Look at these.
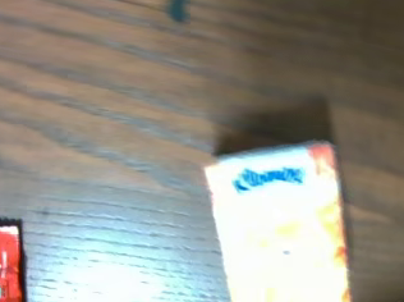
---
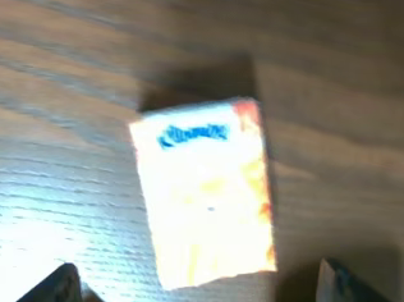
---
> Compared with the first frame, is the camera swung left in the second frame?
no
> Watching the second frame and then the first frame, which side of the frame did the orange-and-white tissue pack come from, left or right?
left
